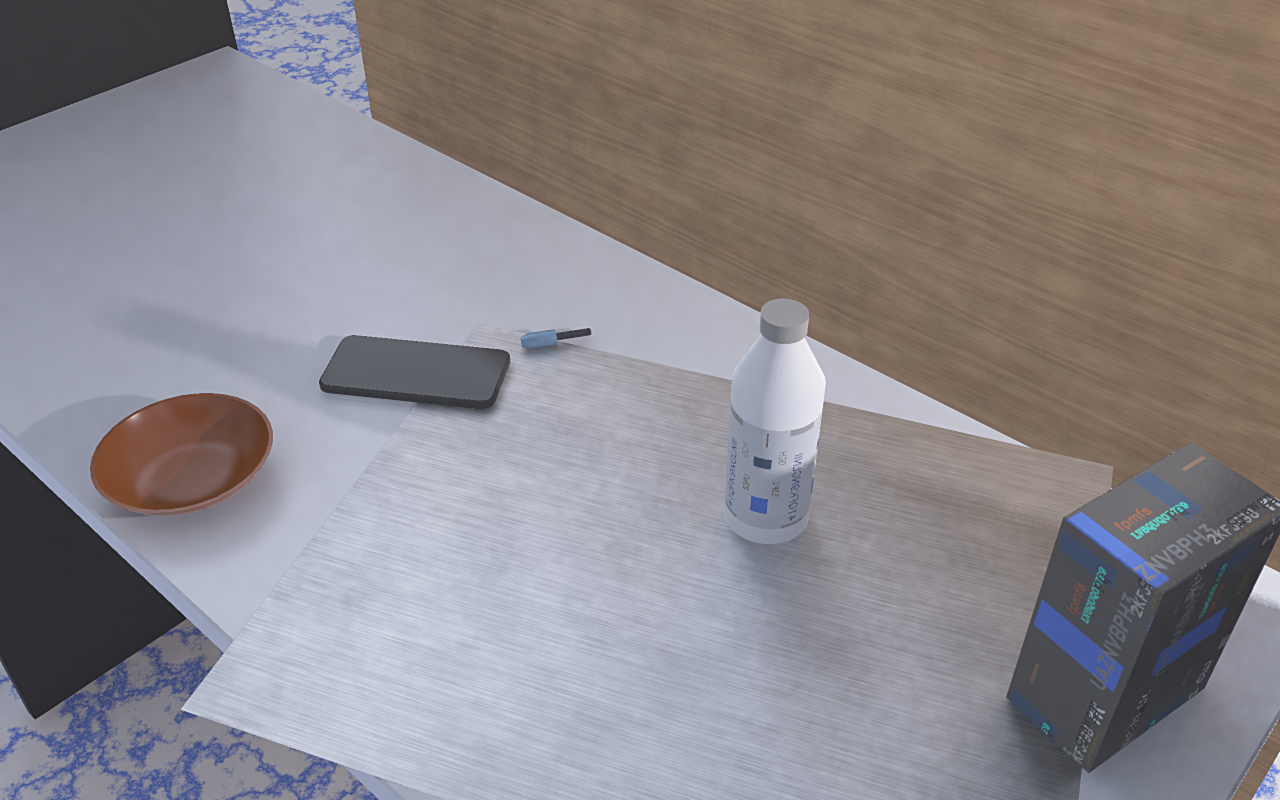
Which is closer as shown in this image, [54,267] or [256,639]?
[256,639]

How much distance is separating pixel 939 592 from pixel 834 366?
24.4 cm

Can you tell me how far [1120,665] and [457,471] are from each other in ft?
1.56

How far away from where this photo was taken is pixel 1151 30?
3.001 feet

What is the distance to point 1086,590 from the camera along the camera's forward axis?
0.66 meters

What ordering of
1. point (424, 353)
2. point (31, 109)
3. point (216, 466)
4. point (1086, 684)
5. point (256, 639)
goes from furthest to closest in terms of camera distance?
point (31, 109), point (424, 353), point (216, 466), point (256, 639), point (1086, 684)

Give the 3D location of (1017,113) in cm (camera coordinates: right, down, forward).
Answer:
(31.5, -23.9, 102.4)

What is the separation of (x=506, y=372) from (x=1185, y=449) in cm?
51.7

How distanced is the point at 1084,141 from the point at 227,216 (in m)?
0.78

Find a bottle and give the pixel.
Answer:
(774, 429)

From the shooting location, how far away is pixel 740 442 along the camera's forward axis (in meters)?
0.81

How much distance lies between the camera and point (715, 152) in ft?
4.22

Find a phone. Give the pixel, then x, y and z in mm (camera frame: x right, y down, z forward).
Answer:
(416, 371), at (-180, -23, 985)

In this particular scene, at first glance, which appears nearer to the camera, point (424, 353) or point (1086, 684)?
point (1086, 684)

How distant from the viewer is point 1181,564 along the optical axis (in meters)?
0.62

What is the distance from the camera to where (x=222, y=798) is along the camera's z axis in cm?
161.0

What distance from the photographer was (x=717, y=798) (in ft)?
2.31

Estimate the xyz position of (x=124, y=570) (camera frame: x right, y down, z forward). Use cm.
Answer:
(-71.7, 23.7, 170.7)

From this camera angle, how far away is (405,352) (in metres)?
1.00
